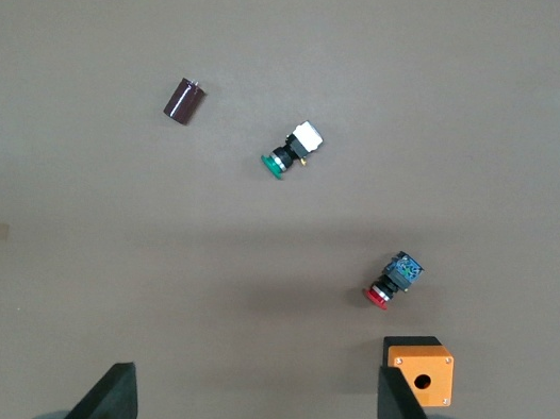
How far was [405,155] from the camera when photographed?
54.8 cm

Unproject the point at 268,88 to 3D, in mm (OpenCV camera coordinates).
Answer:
(-14, -157, 542)

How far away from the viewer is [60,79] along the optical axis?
0.548m

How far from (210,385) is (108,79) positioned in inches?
17.69

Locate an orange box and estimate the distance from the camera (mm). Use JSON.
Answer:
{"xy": [421, 370], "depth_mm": 519}

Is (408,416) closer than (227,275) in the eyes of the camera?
Yes

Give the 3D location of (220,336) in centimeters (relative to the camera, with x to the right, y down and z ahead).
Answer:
(-8.5, 18.3, 58.7)

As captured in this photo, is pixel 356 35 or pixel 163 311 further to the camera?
pixel 163 311

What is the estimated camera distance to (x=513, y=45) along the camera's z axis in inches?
20.73

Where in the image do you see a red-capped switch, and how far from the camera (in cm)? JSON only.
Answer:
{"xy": [393, 280], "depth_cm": 54.2}

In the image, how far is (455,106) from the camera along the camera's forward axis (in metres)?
0.538

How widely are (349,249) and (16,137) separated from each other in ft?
1.558

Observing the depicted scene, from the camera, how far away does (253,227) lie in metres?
0.566

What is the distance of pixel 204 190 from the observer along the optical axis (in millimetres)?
561

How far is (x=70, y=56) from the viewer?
1.784 ft

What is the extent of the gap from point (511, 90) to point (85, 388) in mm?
729

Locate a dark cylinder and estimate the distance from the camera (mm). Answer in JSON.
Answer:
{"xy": [184, 101], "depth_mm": 523}

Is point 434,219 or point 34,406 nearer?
point 434,219

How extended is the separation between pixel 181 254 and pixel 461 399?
0.460 metres

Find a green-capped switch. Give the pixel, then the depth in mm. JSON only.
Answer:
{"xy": [293, 150], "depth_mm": 526}

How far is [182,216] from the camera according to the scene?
56.7 cm
